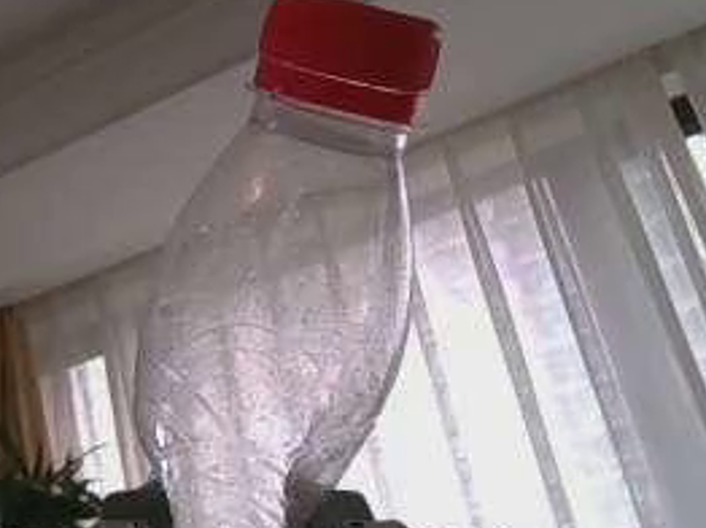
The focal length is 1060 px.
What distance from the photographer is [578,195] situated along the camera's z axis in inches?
108.32

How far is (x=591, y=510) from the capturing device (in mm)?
2523

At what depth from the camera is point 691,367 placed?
254.2 cm

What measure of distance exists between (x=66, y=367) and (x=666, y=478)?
1.73 m

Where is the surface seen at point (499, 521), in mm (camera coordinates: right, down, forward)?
(335, 602, 2547)

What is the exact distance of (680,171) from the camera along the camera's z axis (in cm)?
268.5

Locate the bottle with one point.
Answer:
[278,348]

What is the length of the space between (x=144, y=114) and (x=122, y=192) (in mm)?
387

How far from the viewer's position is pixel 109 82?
226.0 cm

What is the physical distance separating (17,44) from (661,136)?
5.133 feet

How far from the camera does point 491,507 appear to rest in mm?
2594

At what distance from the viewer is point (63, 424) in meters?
3.12

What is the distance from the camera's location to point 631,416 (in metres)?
2.56

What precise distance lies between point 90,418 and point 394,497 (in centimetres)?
98.9

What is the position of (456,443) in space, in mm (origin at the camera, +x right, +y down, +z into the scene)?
(247, 443, 2676)
